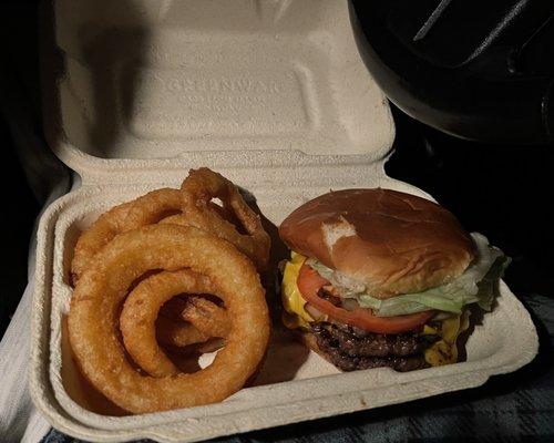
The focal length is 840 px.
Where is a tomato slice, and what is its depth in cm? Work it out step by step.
Location: (358, 313)
Opposite edges: (297, 285), (411, 329)
Size in the image = √((411 − 297)² + (329 − 285)²) = 122 px
Real size ≈ 6.1 cm
Distance from the camera = focal length × real size / size in the image = 840 × 6.1 / 122 = 42.0 cm
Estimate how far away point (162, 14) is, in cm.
51.1
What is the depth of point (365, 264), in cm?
40.3
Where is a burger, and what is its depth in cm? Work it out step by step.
Location: (383, 279)
Opposite edges: (281, 266), (494, 292)
Size in the image = √((494 − 281)² + (292 − 266)²) = 215 px
Real size ≈ 10.7 cm
Distance from the camera = focal length × real size / size in the image = 840 × 10.7 / 215 = 41.8 cm
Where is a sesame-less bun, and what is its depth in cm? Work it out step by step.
Location: (381, 239)
Opposite edges: (284, 222), (472, 257)
Size in the image = √((472 − 284)² + (257 − 222)²) = 191 px
Real size ≈ 9.5 cm
Distance from the camera = focal length × real size / size in the image = 840 × 9.5 / 191 = 41.8 cm
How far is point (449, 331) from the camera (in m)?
0.429
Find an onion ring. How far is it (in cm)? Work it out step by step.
Location: (114, 289)
Opposite edges: (70, 329), (265, 305)
Size in the image = √((265 − 70)² + (329 − 305)²) = 196 px
Real size ≈ 9.1 cm
Distance from the camera = focal length × real size / size in the image = 840 × 9.1 / 196 = 39.0 cm
